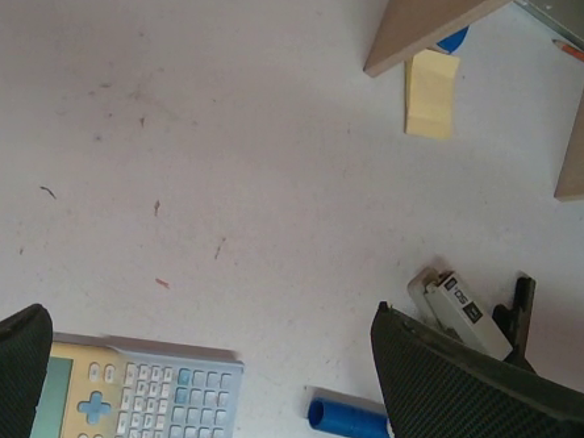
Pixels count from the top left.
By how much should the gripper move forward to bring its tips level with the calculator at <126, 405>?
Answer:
~61 mm
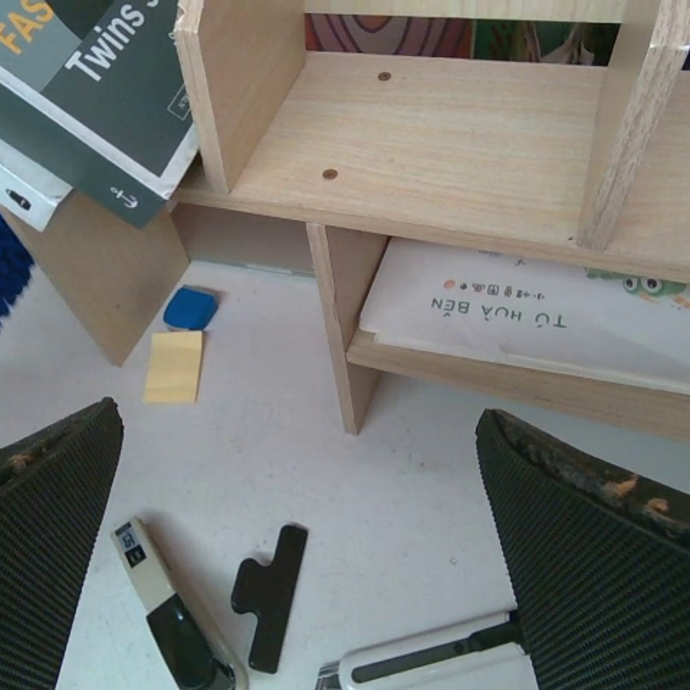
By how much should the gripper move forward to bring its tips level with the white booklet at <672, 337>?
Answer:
~141 mm
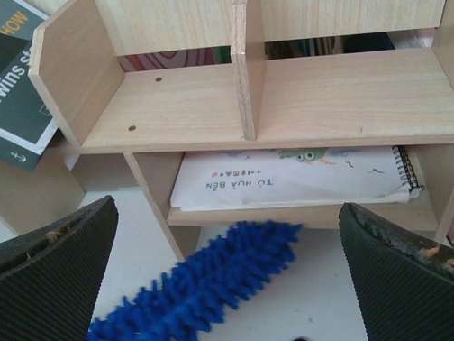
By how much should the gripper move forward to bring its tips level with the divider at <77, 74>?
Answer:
~223 mm
